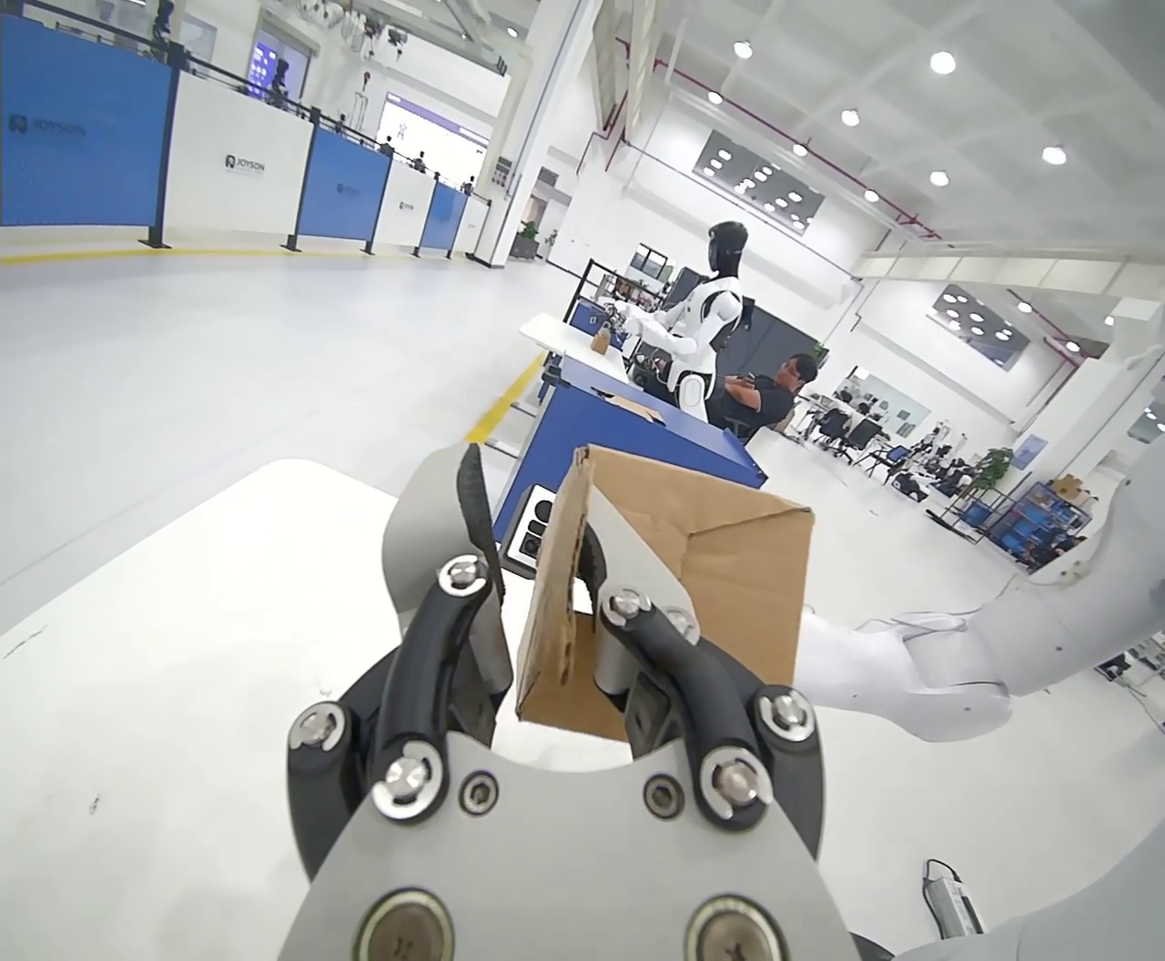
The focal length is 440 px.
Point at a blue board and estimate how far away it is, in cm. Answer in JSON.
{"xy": [346, 175], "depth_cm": 392.6}
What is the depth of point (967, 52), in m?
3.98
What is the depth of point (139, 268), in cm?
227.2
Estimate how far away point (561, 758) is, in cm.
41.7
